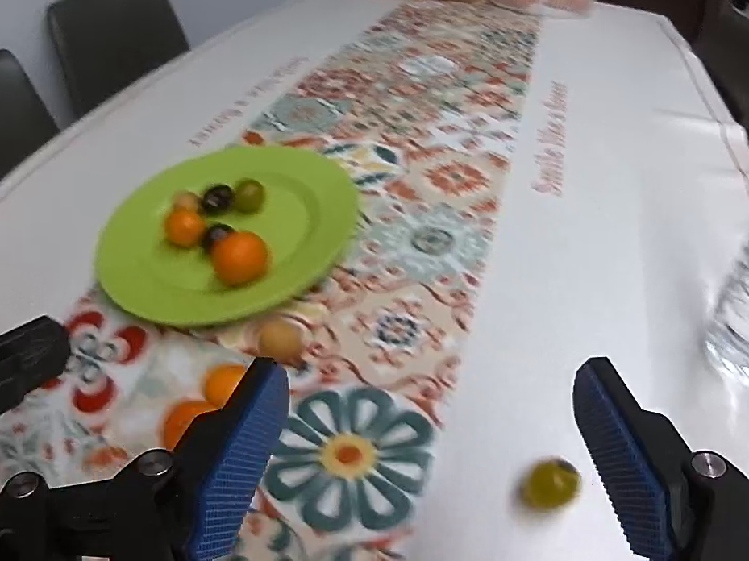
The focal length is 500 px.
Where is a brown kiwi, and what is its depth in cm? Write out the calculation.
Pixel: (280, 340)
Endpoints: (257, 331), (304, 347)
Size in pixels = √((304 - 257)² + (347 - 331)²) = 50 px
Physical size ≈ 2.9 cm
Depth = focal length × physical size / size in pixels = 500 × 2.9 / 50 = 29.0 cm
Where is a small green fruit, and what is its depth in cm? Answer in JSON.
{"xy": [551, 484], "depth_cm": 20.8}
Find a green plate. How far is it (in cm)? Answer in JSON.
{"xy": [143, 286], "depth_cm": 31.3}
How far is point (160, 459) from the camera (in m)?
0.073
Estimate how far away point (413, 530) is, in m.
0.210
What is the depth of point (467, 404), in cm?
26.9
